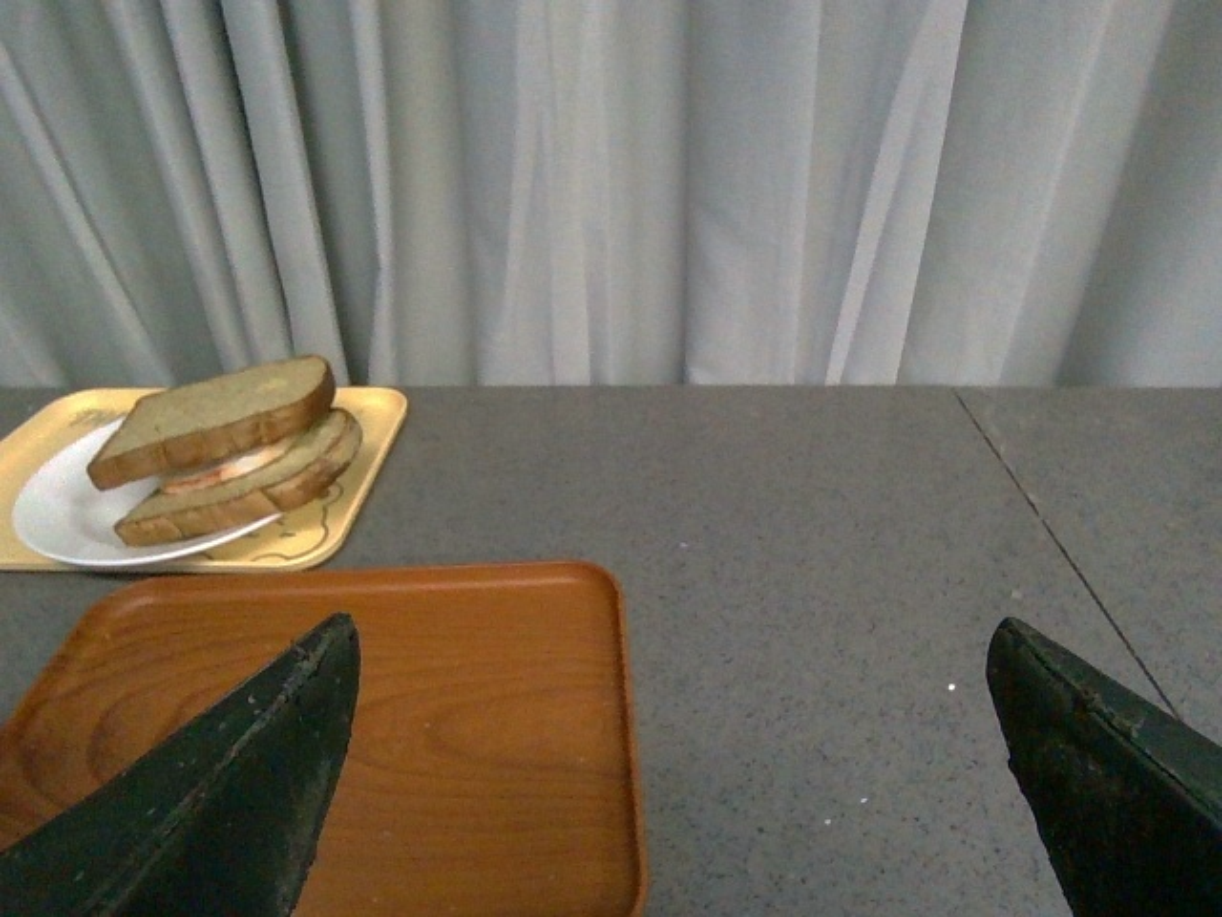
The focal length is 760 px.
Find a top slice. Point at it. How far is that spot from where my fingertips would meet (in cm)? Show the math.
Where the fingertips would meet: pixel (671, 638), depth ≈ 10.0 cm
Top slice: pixel (205, 421), depth ≈ 46.8 cm
Ahead = object depth − fingertip depth = 46.8 − 10.0 = 36.8 cm
Right of the fingertips ≈ -25.9 cm
Down from the fingertips ≈ -5.1 cm
Distance = √(ahead² + right² + down²) = √(36.8² + (-25.9)² + (-5.1)²) = 45.3 cm
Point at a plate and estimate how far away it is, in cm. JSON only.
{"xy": [65, 516], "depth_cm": 51.1}
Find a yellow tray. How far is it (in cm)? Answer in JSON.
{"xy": [308, 533], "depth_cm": 50.8}
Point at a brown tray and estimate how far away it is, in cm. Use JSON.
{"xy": [489, 791], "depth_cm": 34.7}
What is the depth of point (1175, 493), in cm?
53.9
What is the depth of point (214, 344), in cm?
67.7
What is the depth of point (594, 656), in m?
0.414
